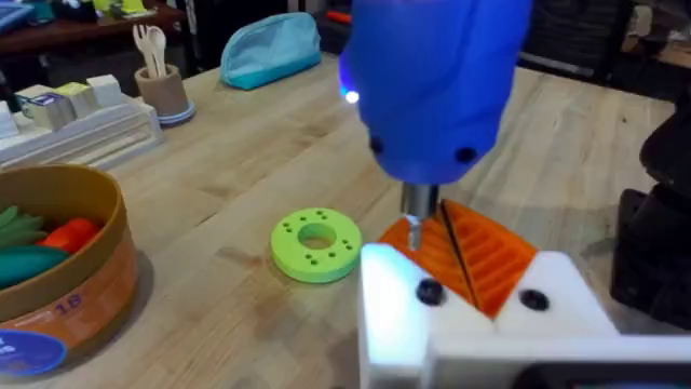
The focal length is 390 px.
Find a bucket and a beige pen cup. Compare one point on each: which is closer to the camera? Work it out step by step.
Bucket: pixel (75, 282), depth ≈ 24.8 cm
Beige pen cup: pixel (162, 92), depth ≈ 54.4 cm
Depths: 24.8 < 54.4
Closer to the camera: bucket
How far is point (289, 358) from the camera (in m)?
0.302
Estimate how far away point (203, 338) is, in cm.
31.1
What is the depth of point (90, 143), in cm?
47.1
